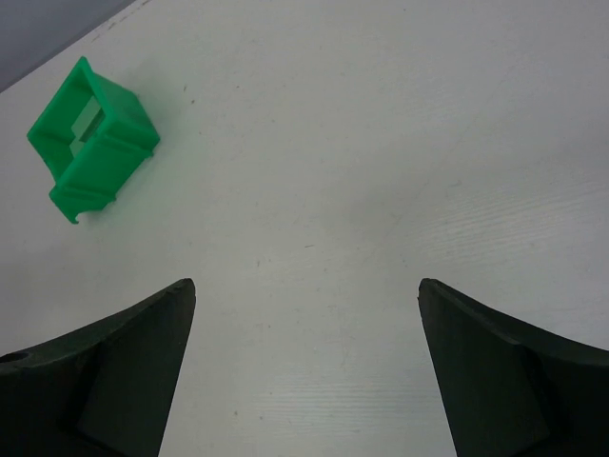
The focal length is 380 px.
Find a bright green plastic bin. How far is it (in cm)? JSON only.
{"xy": [100, 159], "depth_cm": 45.9}
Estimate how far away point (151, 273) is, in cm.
47.2
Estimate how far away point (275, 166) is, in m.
0.405
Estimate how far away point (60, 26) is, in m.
0.628
